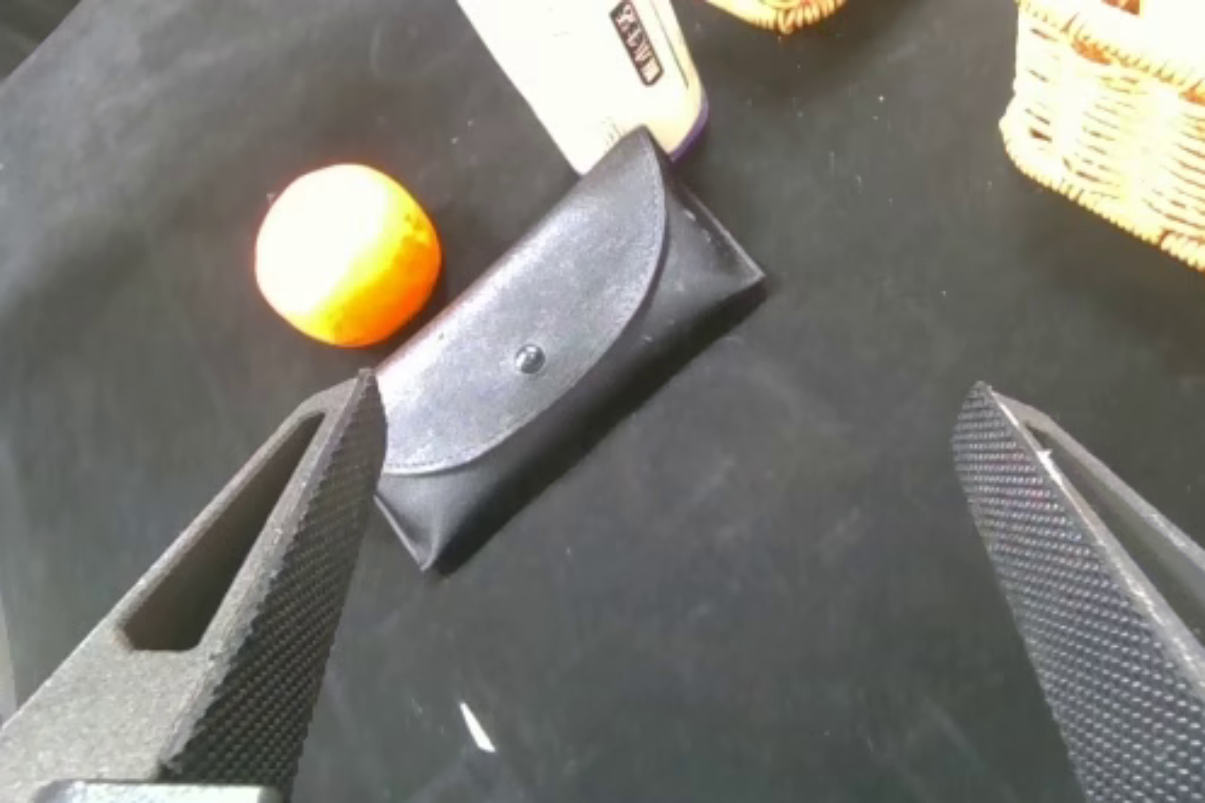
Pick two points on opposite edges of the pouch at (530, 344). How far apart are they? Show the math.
Actual size ≈ 6.7 cm
Opposite edges: (476, 282), (596, 421)
Size in pixels = √((596 − 476)² + (421 − 282)²) = 184 px
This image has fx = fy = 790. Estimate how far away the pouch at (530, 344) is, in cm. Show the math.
Distance = focal length × actual size ÷ size in pixels = 790 × 6.7 ÷ 184 = 28.8 cm
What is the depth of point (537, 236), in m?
0.284
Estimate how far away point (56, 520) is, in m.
0.399
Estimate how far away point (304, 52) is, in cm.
46.3
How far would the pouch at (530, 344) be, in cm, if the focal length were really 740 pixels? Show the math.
Distance = focal length × actual size ÷ size in pixels = 740 × 6.7 ÷ 184 = 26.9 cm
